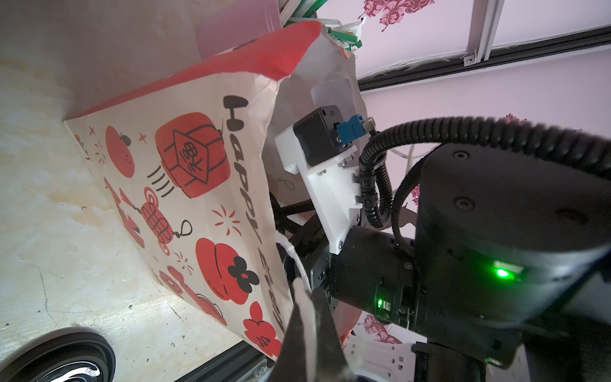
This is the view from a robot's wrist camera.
Input: Depth reading at point (224, 357)? A rough figure will do. Tell me briefly.
Output: Its depth is about 38 centimetres.
Input: how far between point (93, 131) and point (527, 314)
A rough figure will do. Tell me briefly.
Output: Best guess: 29 centimetres.
Input: How far away from the viewer does point (194, 204) sit? A rough figure will do. Tell me briefly.
Output: Looks like 13 centimetres.
Input: Work out how far point (94, 128) is from the camera's viewpoint. A rough figure will do. Tell me briefly.
Output: Point (94, 128) sits about 17 centimetres away.
